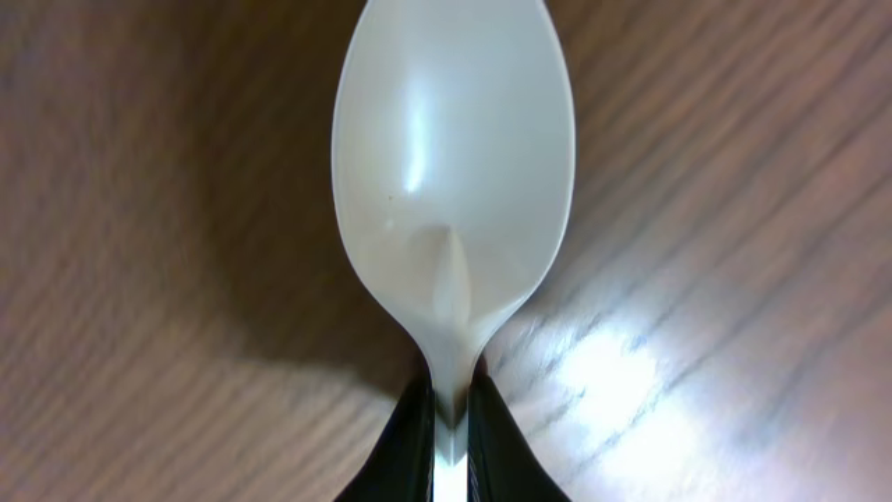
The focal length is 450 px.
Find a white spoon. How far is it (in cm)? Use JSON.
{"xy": [453, 134], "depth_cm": 7.4}
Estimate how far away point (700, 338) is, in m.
0.088
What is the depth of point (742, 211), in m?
0.079
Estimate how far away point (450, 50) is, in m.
0.070
